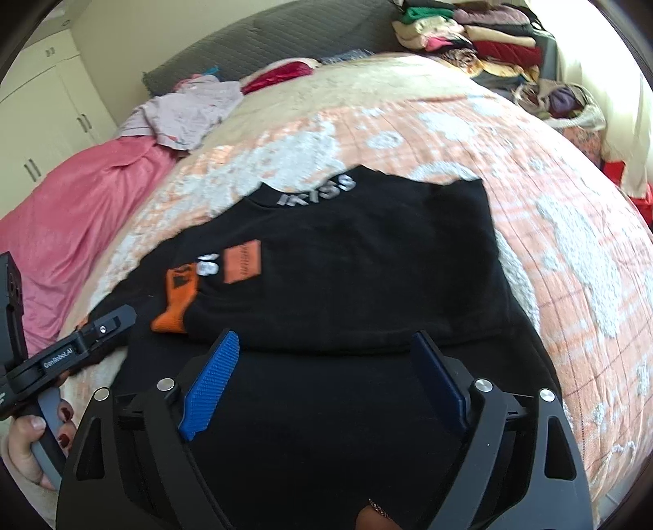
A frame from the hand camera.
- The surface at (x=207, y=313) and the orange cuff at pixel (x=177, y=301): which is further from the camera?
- the orange cuff at pixel (x=177, y=301)
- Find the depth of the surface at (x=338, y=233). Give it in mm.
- around 239 millimeters
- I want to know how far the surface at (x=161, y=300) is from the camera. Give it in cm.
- around 25.4 centimeters
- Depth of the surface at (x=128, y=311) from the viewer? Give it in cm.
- around 16.4 centimeters
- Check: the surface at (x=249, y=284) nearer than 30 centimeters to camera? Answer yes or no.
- yes
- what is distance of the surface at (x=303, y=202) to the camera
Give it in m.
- around 0.284 meters
